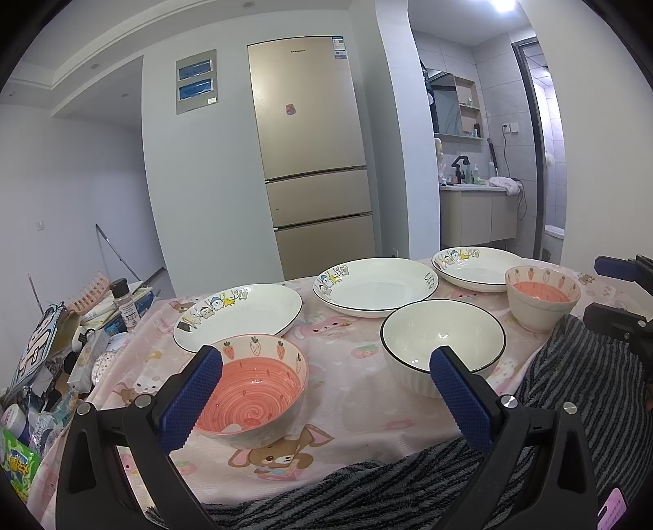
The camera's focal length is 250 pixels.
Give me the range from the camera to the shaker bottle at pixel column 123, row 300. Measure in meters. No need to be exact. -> Looks like 0.35 m.
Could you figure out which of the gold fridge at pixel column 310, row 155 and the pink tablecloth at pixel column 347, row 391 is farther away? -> It's the gold fridge.
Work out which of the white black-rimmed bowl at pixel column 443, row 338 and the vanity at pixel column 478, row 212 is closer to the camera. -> The white black-rimmed bowl sits closer.
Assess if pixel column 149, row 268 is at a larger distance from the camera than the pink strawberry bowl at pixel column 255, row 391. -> yes
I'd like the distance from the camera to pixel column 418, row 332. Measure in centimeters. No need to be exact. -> 24 cm, roughly.
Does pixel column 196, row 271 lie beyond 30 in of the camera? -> yes
